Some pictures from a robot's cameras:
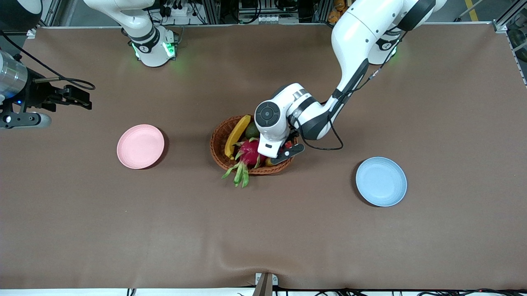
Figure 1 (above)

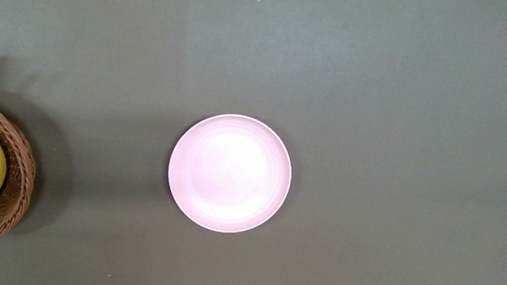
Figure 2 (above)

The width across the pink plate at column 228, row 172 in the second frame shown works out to 19.8 centimetres.
